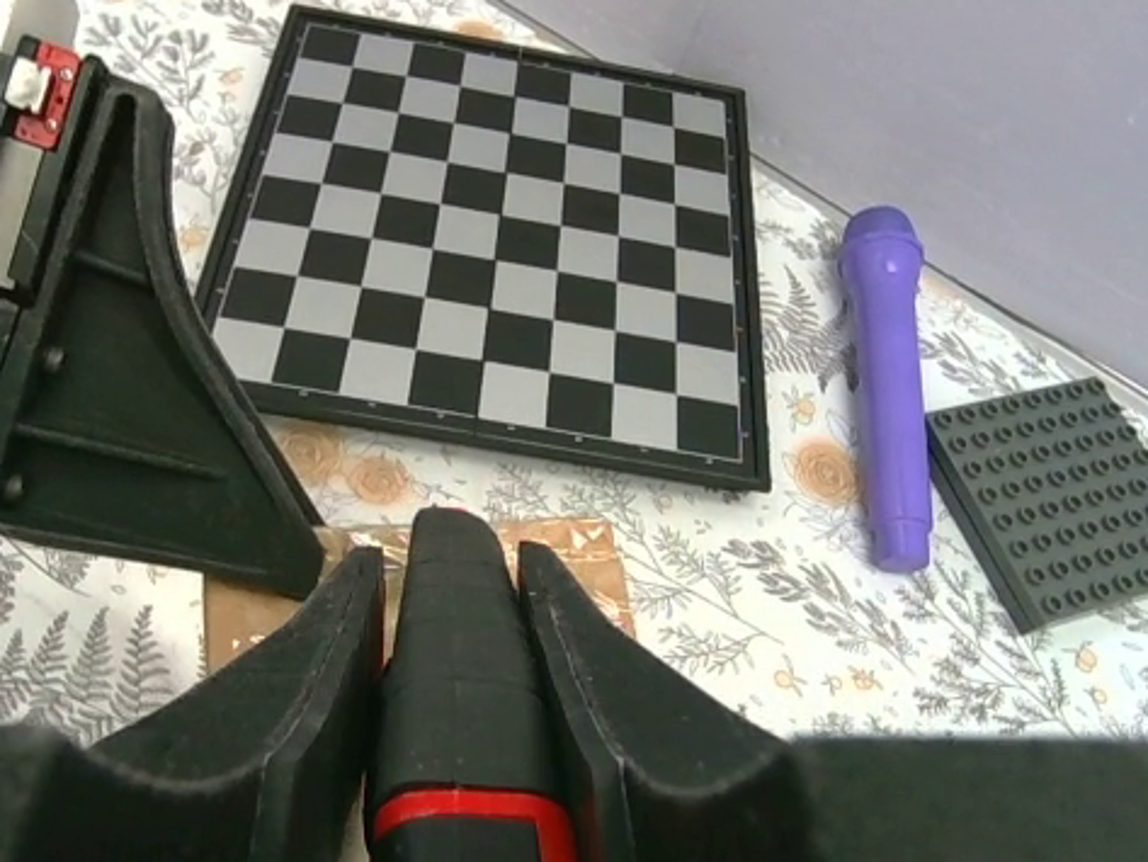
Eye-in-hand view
Width across the checkerboard, please. Round it.
=> about 31 centimeters
Depth to the purple cylinder, please. Round it.
=> about 57 centimeters
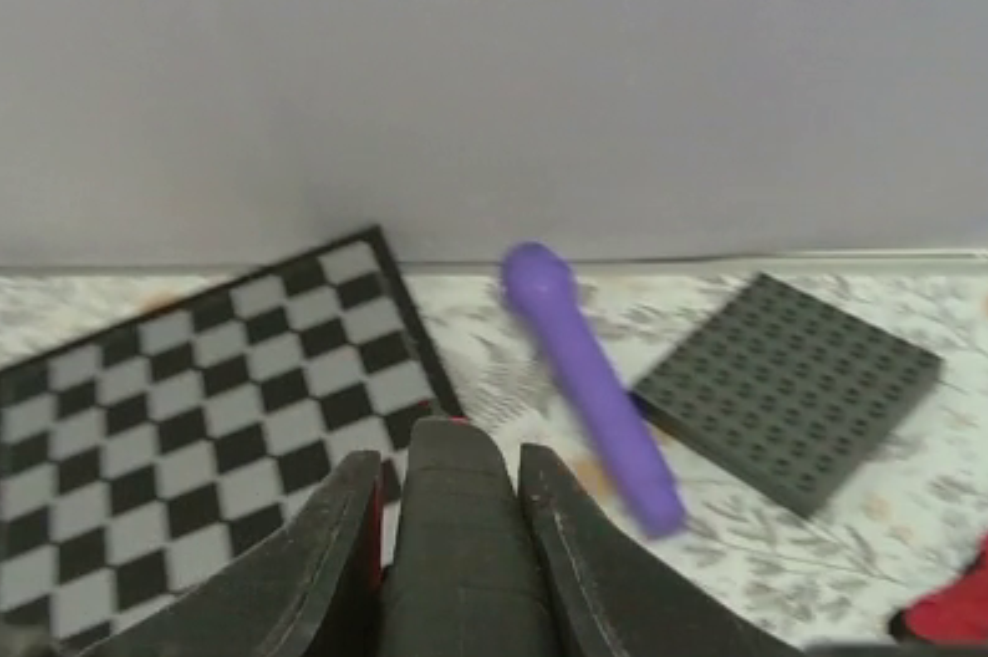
Width across the dark grey studded plate at <787, 386>, please. Round it.
=> about 13 centimeters
Depth to the purple cylinder, please. Round it.
=> about 64 centimeters
